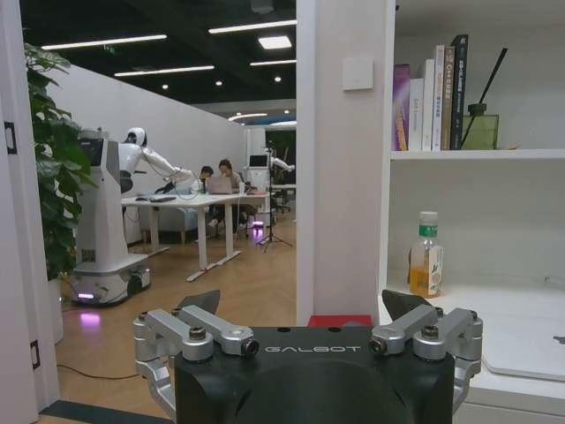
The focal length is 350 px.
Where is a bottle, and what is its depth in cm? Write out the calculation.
Location: (426, 253)
Edge pixels: (411, 253), (442, 255)
Size in pixels = √((442 − 411)² + (255 − 253)²) = 31 px
Actual size ≈ 7.1 cm
Depth = focal length × actual size ÷ size in pixels = 350 × 7.1 ÷ 31 = 80.2 cm
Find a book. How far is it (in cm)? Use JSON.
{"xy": [460, 41], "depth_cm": 77.6}
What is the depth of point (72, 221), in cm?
209.7
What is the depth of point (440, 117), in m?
0.81
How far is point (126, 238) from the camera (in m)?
4.41
